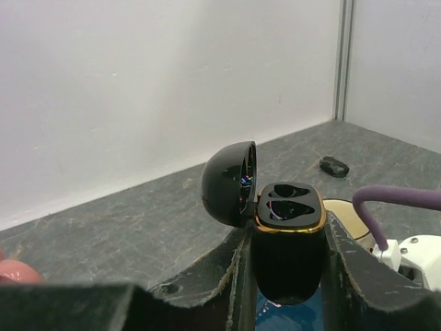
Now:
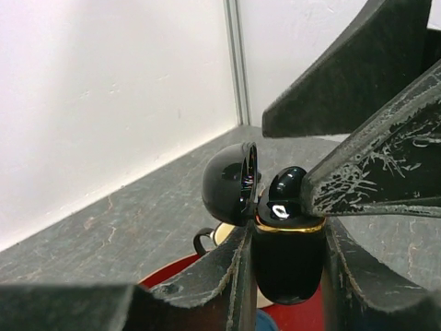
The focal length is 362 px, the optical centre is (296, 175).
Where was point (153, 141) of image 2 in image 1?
[252, 120]
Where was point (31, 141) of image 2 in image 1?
[154, 102]
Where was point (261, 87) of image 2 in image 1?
[362, 84]
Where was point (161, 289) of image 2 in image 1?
on the gripper
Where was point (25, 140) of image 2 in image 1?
[150, 101]
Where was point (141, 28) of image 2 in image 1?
[262, 13]
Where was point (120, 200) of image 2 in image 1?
hidden
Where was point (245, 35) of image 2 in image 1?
[355, 32]
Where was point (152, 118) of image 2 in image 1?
[255, 99]
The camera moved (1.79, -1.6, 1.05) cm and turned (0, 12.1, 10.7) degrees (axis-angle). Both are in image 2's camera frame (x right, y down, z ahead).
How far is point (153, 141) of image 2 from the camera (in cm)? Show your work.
In image 1: (252, 120)
Lens distortion: small
Corrected for the turn = (252, 120) rotated by (0, -12.1, -10.7) degrees = (161, 134)
Disparity in x = 161 - 153 = 8 px, too small to triangulate
Estimated depth ≈ 79.7 cm
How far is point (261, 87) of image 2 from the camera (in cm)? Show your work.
In image 1: (362, 84)
Lens distortion: small
Corrected for the turn = (362, 84) rotated by (0, -12.1, -10.7) degrees = (267, 82)
Disparity in x = 267 - 261 = 6 px, too small to triangulate
Estimated depth ≈ 96.6 cm
